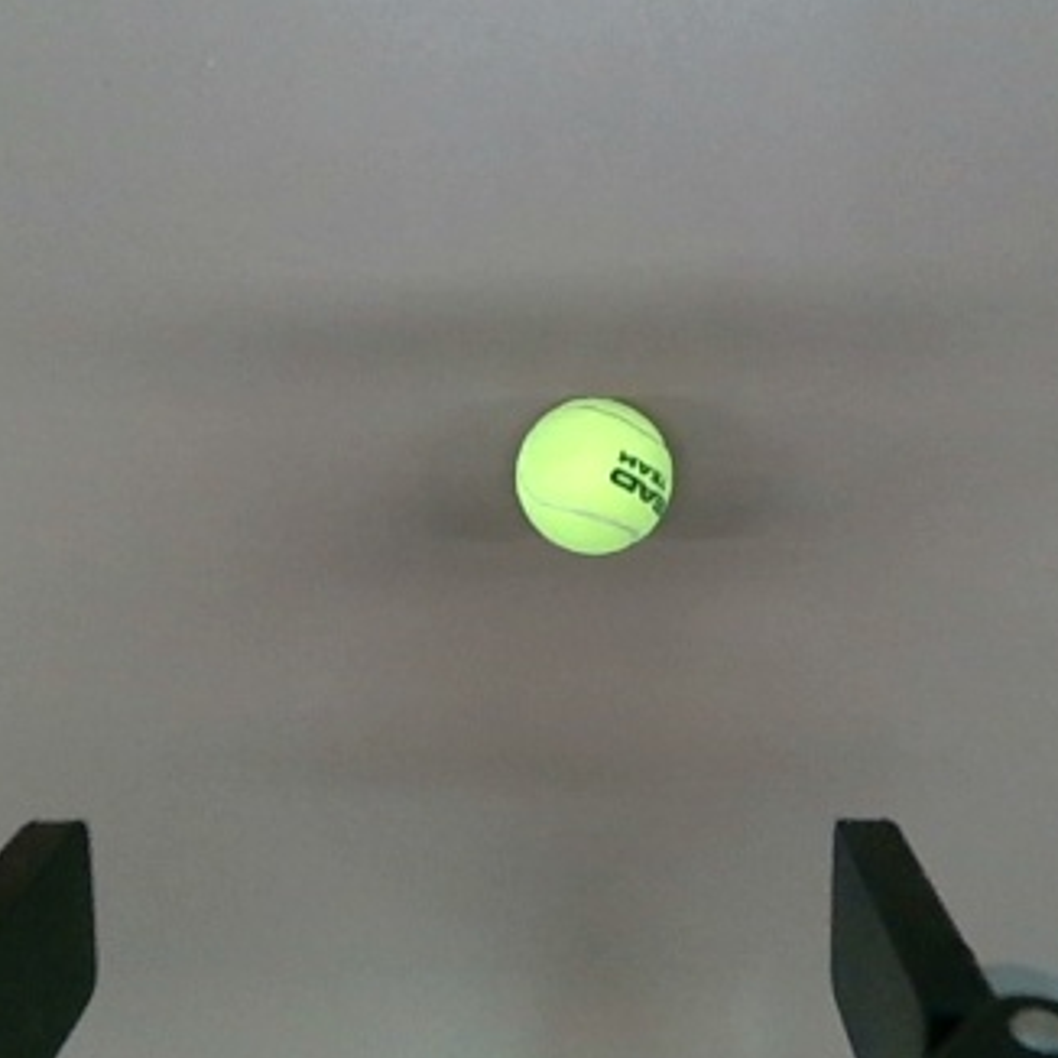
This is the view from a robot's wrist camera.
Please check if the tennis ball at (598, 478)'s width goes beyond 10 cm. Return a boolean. False
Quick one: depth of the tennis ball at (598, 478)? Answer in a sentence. The tennis ball at (598, 478) is at a depth of 0.475 m.
